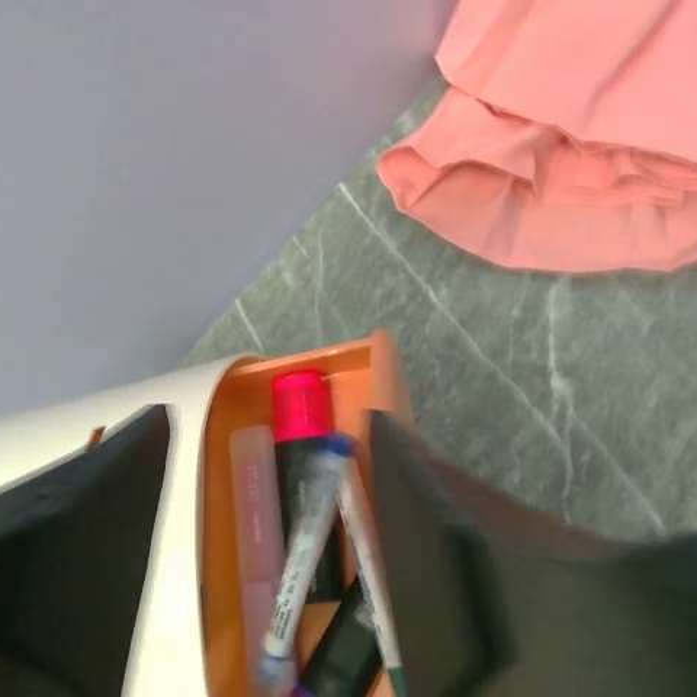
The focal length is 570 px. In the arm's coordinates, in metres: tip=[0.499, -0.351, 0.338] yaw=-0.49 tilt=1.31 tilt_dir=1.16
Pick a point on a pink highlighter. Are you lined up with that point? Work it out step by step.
Pink highlighter: at (259, 533)
Spot straight below the gripper: (362, 495)
Offset right in the image ≈ -0.050 m
Offset up in the image ≈ -0.015 m
Image right, in the arm's axes = (cos(yaw), sin(yaw)) = (cos(-0.49), sin(-0.49)) = (0.882, -0.471)
Image up, in the arm's axes = (-sin(yaw), cos(yaw)) = (0.471, 0.882)
Move = offset right · image right + offset up · image up = -0.050 · (0.882, -0.471) + (-0.015) · (0.471, 0.882) = (-0.051, 0.010) m
Target = tip + move = (0.499, -0.351) + (-0.051, 0.010) = (0.448, -0.341) m
Length of the move = √((-0.051)² + 0.010²) = 0.052 m
Lined up (within 0.02 m)? 0.052 ≥ 0.02, so no
